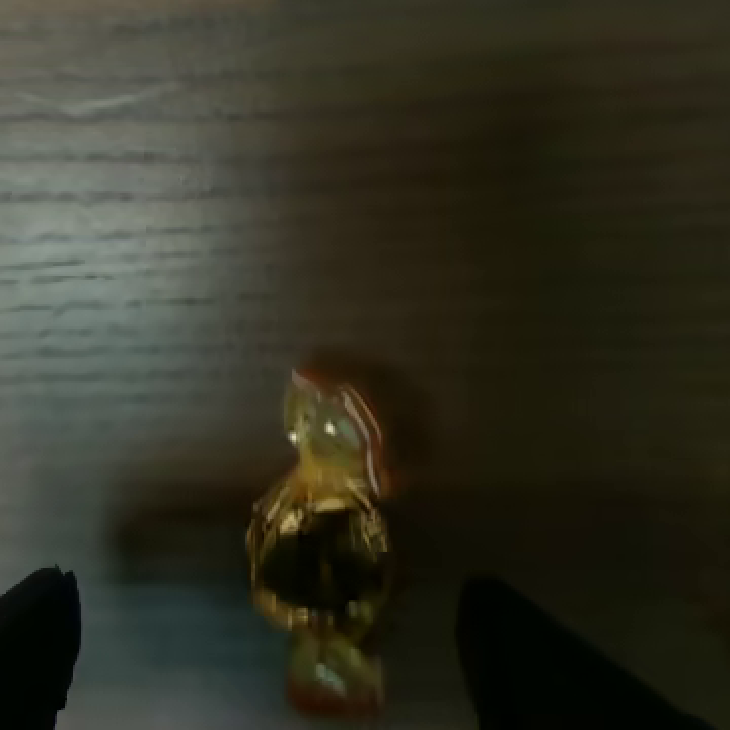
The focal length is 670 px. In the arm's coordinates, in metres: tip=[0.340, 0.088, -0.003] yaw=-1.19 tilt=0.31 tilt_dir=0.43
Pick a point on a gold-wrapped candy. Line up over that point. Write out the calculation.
Gold-wrapped candy: pixel (323, 538)
Where the gripper would land: (278, 575)
Error right in the picture ~ 0.007 m
Error up in the picture ~ 0.007 m
Picture right, in the arm's axes = (cos(yaw), sin(yaw)) = (cos(-1.19), sin(-1.19)) = (0.372, -0.928)
Picture up, in the arm's axes = (-sin(yaw), cos(yaw)) = (0.928, 0.372)
Move = error right * picture right + error up * picture up = 0.007 * (0.372, -0.928) + 0.007 * (0.928, 0.372) = (0.009, -0.004) m
Target = tip + move = (0.340, 0.088) + (0.009, -0.004) = (0.349, 0.084) m
Length of the move = sqrt(0.009**2 + (-0.004)**2) = 0.010 m
Lined up before moving (within 0.02 m)? 0.010 < 0.02, so yes
